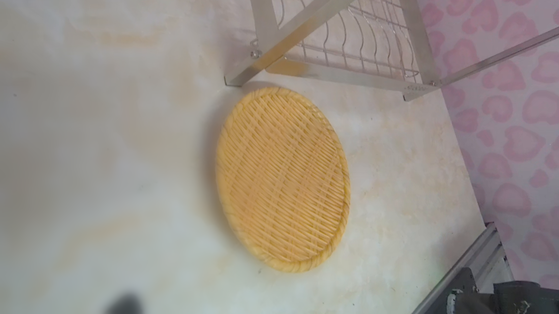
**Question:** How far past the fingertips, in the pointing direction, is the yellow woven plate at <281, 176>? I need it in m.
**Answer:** 0.219

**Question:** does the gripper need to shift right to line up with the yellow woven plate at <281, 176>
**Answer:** no

